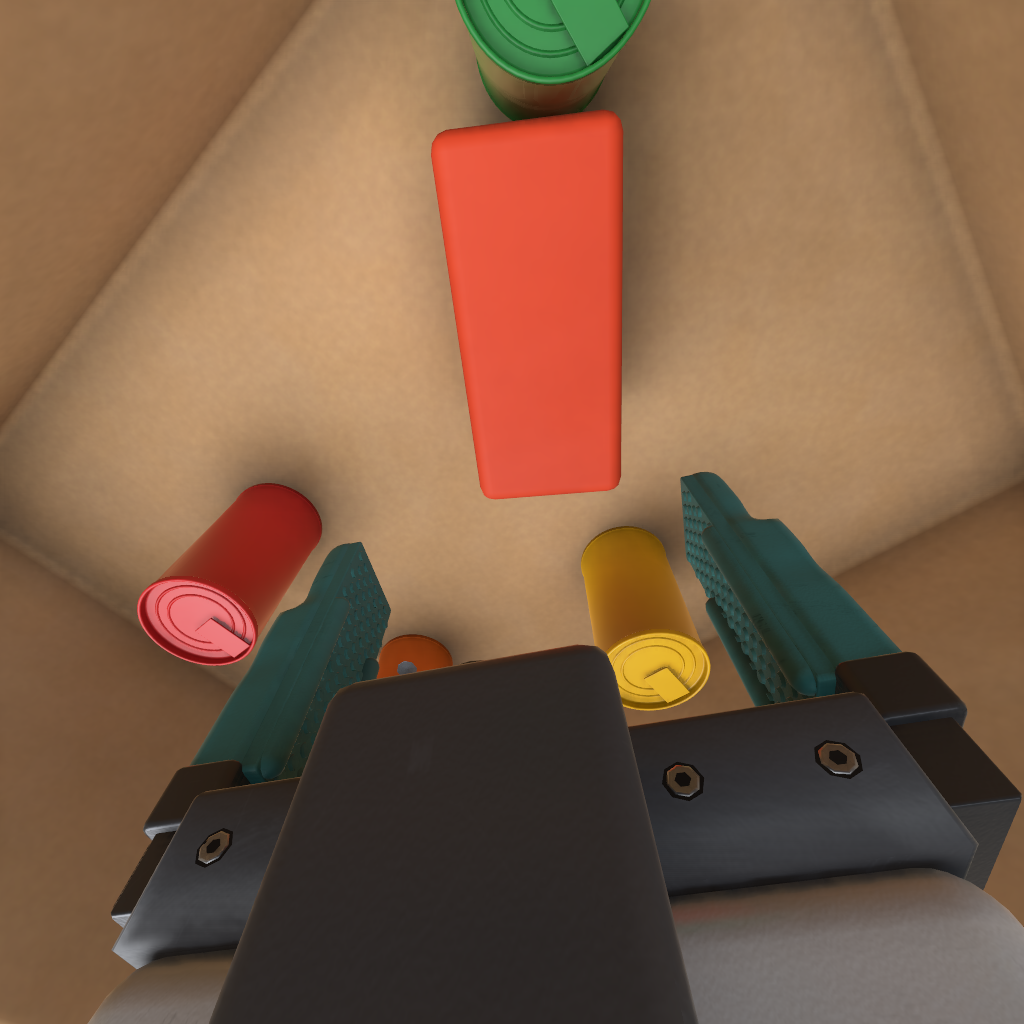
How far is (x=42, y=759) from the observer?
306 millimetres

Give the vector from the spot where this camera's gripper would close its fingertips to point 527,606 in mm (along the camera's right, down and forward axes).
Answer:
(7, 58, 219)

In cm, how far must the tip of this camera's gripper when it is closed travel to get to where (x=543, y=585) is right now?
21.4

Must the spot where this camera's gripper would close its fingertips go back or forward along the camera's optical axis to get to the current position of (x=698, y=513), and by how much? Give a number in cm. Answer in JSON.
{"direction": "back", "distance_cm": 2.7}

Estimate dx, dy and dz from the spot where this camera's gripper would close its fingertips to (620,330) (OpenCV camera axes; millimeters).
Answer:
(35, -76, 27)

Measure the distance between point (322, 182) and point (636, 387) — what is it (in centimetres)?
18.9

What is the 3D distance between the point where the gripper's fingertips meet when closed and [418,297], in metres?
0.177

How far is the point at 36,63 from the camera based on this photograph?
5.59 inches

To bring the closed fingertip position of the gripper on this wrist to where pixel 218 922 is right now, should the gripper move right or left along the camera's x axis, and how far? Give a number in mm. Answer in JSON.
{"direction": "left", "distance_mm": 38}

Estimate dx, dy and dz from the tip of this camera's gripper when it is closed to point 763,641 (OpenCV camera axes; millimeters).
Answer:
(42, 13, -64)

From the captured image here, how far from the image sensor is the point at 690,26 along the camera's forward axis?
0.708 ft

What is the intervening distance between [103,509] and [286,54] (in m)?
0.288

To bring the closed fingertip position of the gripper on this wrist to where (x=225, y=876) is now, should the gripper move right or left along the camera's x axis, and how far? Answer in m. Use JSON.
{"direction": "left", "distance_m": 0.040}

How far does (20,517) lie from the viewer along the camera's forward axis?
34.7 centimetres

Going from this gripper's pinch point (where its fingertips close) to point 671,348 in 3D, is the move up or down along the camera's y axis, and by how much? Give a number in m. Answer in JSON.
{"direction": "up", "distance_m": 0.100}

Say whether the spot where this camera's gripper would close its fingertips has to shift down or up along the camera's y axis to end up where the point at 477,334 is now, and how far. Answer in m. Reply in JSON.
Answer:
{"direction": "up", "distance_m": 0.074}

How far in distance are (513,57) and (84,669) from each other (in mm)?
424

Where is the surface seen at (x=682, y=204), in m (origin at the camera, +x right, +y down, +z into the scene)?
(0.082, -0.148, 0.248)

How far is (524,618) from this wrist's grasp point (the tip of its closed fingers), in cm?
23.5

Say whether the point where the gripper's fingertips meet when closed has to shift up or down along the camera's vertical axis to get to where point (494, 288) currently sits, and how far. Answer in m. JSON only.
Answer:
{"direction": "up", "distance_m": 0.087}
